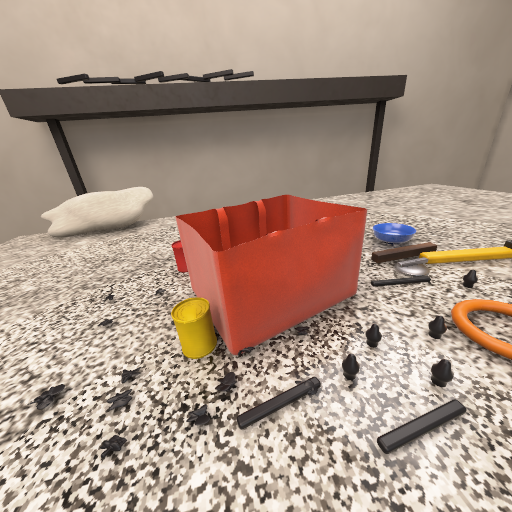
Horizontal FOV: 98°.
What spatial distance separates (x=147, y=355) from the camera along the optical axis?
285 mm

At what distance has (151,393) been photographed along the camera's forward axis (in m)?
0.238

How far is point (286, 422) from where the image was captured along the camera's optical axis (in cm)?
20.2

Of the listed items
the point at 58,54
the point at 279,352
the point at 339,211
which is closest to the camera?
the point at 279,352

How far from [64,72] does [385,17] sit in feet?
5.919

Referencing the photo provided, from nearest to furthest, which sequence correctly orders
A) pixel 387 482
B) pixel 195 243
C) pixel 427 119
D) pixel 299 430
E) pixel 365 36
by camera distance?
pixel 387 482 < pixel 299 430 < pixel 195 243 < pixel 365 36 < pixel 427 119

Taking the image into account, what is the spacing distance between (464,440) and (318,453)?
0.390ft

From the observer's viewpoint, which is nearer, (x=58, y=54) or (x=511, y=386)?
(x=511, y=386)

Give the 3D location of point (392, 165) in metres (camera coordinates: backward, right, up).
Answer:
(-1.697, 1.042, 0.691)

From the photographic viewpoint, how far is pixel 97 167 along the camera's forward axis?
130.9 cm

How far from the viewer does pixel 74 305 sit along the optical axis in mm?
402

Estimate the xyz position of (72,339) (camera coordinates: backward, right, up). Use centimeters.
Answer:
(-32.3, -26.6, -12.1)

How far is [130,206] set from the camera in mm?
818

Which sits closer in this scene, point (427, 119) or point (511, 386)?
point (511, 386)

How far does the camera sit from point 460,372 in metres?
0.232

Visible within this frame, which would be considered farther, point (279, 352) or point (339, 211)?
point (339, 211)

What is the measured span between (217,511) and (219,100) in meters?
1.372

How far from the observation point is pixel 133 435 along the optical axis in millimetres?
203

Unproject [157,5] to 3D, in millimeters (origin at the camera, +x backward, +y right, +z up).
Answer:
(-1095, -485, 1233)

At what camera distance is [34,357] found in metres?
0.297

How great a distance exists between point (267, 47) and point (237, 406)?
167.9 centimetres

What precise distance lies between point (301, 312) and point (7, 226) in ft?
6.160

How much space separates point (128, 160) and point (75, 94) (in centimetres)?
36.6
